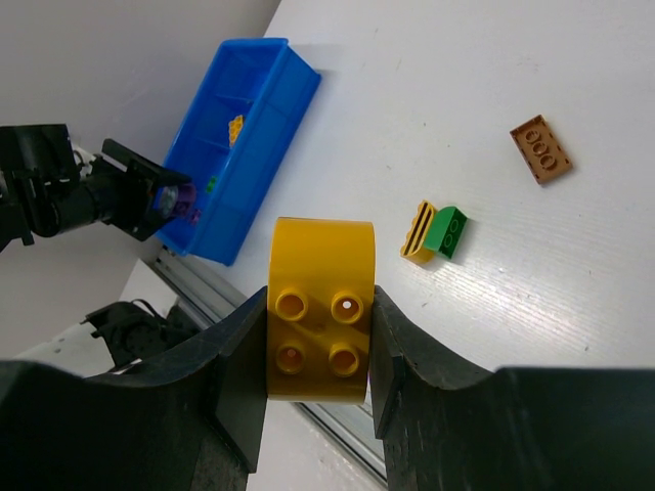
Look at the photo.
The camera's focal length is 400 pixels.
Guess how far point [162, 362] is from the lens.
Close to 3.0 inches.
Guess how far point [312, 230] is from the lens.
Close to 5.0 inches.
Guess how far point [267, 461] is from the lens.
Close to 18.5 inches.
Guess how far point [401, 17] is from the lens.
Close to 21.8 inches.
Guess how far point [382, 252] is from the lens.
Close to 18.2 inches.
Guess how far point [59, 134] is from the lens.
Close to 17.0 inches.
